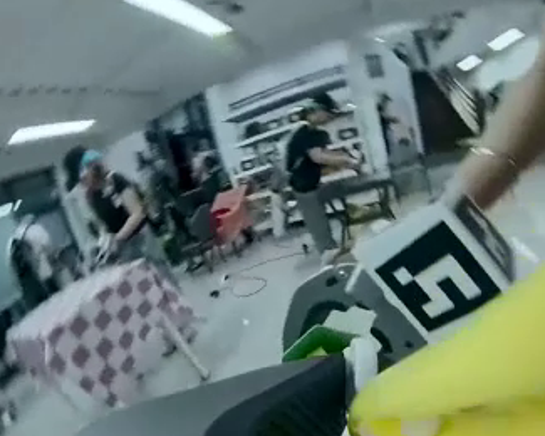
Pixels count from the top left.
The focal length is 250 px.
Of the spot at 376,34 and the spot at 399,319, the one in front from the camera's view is the spot at 399,319.
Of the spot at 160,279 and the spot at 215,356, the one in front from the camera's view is the spot at 160,279.
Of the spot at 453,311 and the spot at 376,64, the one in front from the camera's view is the spot at 453,311.
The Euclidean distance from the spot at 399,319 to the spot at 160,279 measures 4.5 ft.
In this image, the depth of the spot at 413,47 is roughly 9.6 ft.
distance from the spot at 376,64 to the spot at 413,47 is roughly 2.0 ft
